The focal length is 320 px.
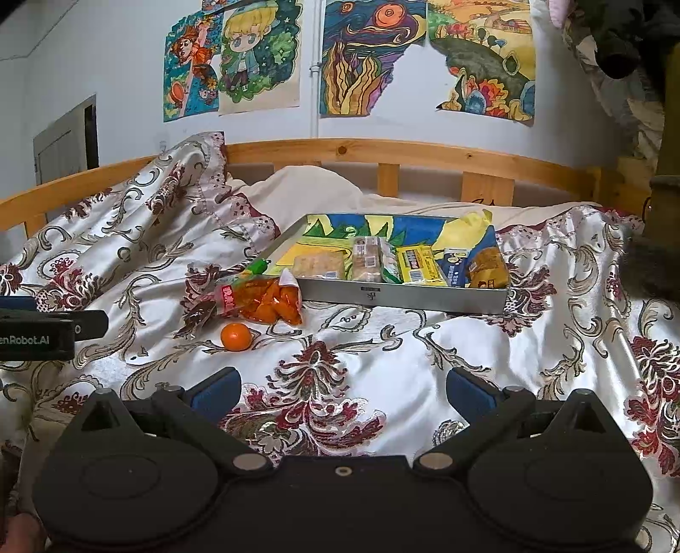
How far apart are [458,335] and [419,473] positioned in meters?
0.27

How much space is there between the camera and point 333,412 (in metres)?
0.24

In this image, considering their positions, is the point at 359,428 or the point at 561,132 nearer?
the point at 359,428

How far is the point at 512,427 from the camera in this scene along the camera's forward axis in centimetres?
6.8

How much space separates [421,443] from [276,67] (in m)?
0.88

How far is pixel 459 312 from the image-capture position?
0.38 metres

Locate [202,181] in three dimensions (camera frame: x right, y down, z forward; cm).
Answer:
(-31.6, -25.3, 63.1)

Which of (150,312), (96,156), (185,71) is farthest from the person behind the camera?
(96,156)

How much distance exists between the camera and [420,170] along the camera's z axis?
26.12 inches

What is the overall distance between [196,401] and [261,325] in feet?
0.99

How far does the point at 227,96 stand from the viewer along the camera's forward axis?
2.423ft

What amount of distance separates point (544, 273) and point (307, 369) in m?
0.33

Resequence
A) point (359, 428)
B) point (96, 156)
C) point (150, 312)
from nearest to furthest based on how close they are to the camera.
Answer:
point (359, 428), point (150, 312), point (96, 156)

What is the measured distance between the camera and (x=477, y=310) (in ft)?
1.18

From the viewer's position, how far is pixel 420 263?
0.43m

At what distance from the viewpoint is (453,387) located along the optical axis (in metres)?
0.12

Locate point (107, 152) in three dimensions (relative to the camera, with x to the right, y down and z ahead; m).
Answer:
(-0.974, -0.586, 0.941)

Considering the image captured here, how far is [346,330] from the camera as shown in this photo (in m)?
0.35

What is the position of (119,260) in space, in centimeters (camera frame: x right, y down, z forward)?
(-33.4, -5.1, 38.5)

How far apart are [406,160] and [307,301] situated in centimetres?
42.1

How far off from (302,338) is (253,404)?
85 millimetres

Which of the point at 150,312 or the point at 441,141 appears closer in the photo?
the point at 150,312
